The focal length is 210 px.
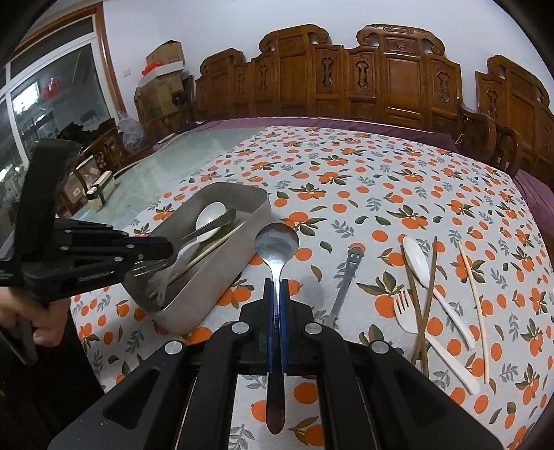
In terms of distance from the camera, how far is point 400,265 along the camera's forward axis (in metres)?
0.217

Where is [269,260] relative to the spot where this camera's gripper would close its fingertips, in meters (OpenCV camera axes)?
(-0.005, -0.020, 0.002)

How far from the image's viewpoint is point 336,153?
1.494 feet

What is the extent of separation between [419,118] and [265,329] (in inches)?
49.93

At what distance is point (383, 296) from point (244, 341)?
0.176 metres

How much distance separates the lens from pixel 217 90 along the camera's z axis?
1.485m

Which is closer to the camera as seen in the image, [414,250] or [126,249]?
[126,249]

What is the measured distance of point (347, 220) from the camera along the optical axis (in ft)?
0.946

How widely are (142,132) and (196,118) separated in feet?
1.786

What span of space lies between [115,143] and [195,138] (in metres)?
0.863

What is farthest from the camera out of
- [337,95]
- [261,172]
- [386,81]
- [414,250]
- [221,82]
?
[221,82]

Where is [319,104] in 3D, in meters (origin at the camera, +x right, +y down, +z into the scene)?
(0.271, -0.804, 1.128)

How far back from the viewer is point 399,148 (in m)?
0.450

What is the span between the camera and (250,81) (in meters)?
1.300

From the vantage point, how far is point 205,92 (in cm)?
156.2

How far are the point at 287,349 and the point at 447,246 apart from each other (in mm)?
271

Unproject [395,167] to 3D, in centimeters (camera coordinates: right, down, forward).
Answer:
(25.0, -13.9, 38.0)

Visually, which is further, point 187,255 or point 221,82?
point 221,82

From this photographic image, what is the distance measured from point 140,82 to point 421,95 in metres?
2.355

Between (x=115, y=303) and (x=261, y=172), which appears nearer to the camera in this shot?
(x=115, y=303)

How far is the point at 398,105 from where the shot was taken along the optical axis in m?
0.869

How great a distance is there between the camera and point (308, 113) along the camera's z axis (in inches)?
47.00

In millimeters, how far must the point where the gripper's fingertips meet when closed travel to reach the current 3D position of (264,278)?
114

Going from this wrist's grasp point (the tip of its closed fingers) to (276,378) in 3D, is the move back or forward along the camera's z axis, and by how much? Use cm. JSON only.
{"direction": "back", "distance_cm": 5.8}

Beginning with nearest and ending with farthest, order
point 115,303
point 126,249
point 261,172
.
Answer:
point 126,249
point 115,303
point 261,172

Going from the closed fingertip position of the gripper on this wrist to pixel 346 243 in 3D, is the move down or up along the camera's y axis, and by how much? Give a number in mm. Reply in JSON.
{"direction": "up", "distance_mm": 24}

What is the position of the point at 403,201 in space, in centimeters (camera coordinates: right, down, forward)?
(20.6, -5.1, 29.7)
